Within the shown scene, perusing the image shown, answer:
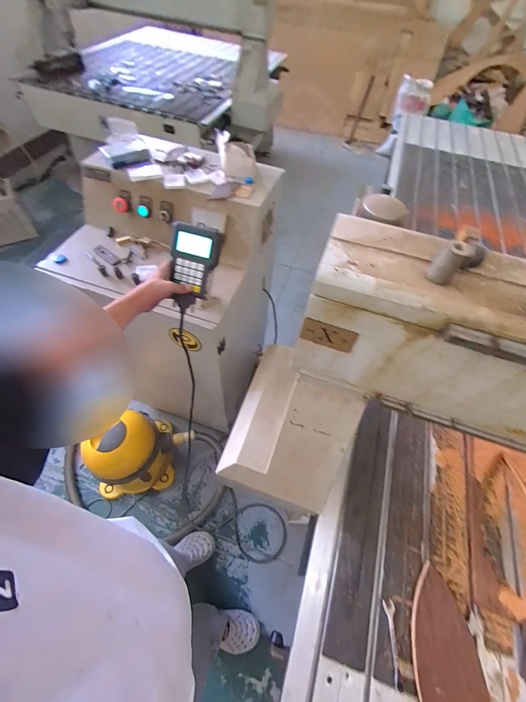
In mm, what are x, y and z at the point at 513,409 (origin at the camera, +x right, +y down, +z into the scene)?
(365, 85, 421)

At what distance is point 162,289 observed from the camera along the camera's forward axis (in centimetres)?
60.1

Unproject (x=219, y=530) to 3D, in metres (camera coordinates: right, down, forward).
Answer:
(-0.190, 0.788, 1.268)

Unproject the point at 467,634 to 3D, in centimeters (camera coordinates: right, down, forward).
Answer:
(41.1, 56.9, 58.0)

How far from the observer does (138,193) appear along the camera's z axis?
85.8 centimetres

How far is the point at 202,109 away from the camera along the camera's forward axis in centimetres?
215.4

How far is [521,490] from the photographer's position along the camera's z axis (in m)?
0.748

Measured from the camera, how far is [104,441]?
3.593 feet

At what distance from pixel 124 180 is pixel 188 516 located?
4.355 feet

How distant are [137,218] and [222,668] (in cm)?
156.5

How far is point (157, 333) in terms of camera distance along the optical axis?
3.495 feet

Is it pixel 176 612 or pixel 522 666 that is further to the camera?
pixel 522 666

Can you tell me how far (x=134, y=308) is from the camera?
583 mm

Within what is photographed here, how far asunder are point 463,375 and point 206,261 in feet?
1.672

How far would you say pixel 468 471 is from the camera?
761mm

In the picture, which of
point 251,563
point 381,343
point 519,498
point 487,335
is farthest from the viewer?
point 251,563

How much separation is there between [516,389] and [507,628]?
583 mm

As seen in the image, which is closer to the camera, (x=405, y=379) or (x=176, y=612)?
(x=176, y=612)

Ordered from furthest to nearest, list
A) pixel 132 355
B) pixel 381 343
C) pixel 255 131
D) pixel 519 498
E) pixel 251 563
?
pixel 255 131 → pixel 251 563 → pixel 132 355 → pixel 519 498 → pixel 381 343

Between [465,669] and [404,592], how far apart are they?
0.138 metres

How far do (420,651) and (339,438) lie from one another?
0.427 metres

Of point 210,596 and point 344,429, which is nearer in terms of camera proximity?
point 344,429

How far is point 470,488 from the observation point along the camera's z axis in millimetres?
742
